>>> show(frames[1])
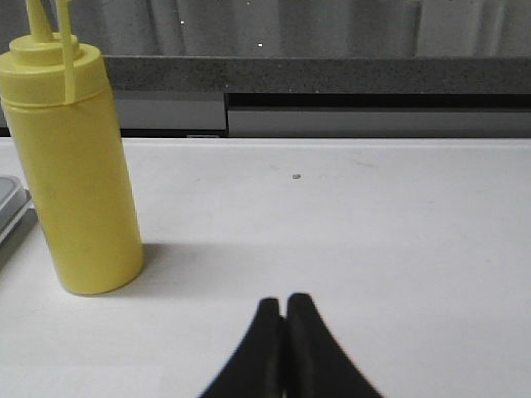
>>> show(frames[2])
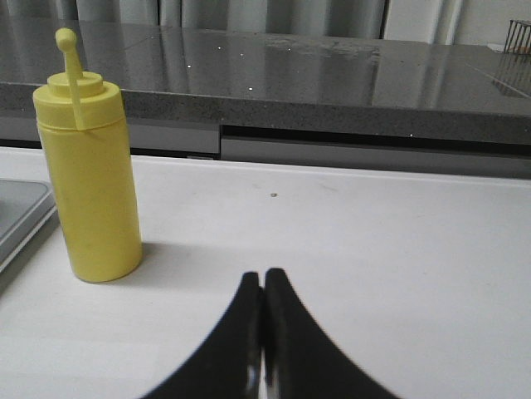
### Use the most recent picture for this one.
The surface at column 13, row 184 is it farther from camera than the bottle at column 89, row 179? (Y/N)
Y

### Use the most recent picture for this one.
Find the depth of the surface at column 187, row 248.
The z-distance from the camera to the surface at column 187, row 248 is 0.41 m.

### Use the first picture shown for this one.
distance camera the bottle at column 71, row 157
The bottle at column 71, row 157 lies at roughly 0.31 m from the camera.

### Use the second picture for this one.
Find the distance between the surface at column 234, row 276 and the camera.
Relative to the camera, the surface at column 234, row 276 sits at a depth of 0.38 m.

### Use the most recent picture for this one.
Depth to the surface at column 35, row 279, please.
The picture puts the surface at column 35, row 279 at a depth of 0.36 m.

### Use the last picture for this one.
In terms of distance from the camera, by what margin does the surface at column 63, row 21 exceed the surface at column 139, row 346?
Along the optical axis, the surface at column 63, row 21 lies beyond the surface at column 139, row 346 by 0.76 m.

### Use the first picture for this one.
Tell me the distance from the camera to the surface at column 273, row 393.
Looking through the camera, the surface at column 273, row 393 is about 0.08 m away.

